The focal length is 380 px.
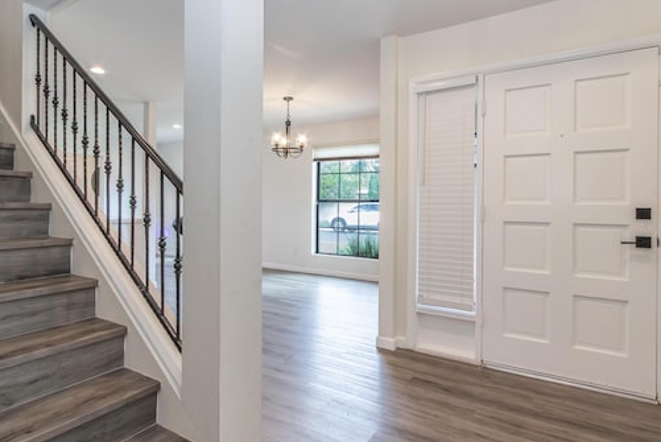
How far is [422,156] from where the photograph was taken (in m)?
3.23

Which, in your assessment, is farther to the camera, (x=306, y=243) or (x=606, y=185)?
(x=306, y=243)

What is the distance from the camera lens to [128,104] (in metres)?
5.42

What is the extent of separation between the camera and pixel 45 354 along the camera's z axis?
145cm

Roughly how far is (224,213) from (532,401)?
225 cm

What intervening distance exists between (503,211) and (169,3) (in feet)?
9.42

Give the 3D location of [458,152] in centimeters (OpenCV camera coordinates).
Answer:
(100, -55, 308)

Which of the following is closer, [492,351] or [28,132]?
[28,132]

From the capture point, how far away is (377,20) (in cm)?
290

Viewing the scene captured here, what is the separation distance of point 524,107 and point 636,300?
1.43 meters

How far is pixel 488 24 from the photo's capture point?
290 centimetres

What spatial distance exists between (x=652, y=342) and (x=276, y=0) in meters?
3.26

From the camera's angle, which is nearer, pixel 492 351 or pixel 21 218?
pixel 21 218

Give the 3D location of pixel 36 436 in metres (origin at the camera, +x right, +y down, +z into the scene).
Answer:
(-0.97, 0.70, 1.23)

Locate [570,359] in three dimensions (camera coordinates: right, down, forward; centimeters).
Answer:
(160, 92, 275)

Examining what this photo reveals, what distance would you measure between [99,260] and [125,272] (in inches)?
6.2

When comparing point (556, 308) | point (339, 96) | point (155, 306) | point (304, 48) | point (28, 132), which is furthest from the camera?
point (339, 96)

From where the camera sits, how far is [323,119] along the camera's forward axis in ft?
21.1

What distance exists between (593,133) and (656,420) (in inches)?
67.5

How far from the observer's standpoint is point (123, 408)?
1502 mm

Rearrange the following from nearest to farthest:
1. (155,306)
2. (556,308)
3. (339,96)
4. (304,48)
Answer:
1. (155,306)
2. (556,308)
3. (304,48)
4. (339,96)

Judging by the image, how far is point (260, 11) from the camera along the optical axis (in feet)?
5.05

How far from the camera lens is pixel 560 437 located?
2131 millimetres
